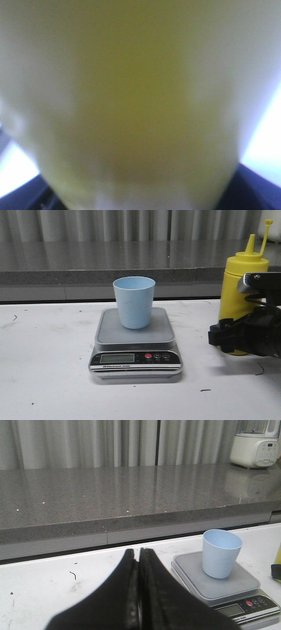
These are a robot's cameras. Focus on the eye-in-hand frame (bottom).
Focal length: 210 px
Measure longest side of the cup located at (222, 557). 10.2 cm
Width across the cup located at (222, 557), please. 6.8 cm
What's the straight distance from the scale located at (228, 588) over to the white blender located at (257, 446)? 94.7 cm
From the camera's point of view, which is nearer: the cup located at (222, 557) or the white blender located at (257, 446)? the cup
